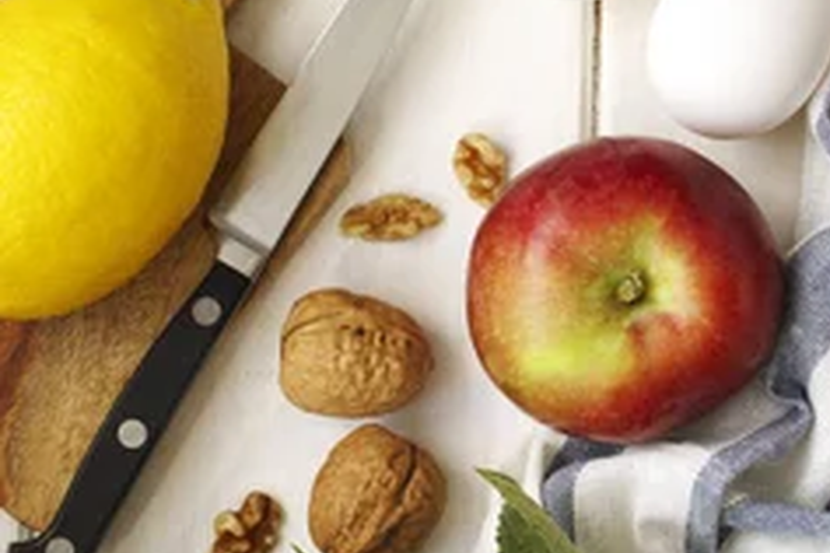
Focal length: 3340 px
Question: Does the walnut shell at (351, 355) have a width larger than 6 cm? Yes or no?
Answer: No

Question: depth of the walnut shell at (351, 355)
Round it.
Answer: 0.84 m.

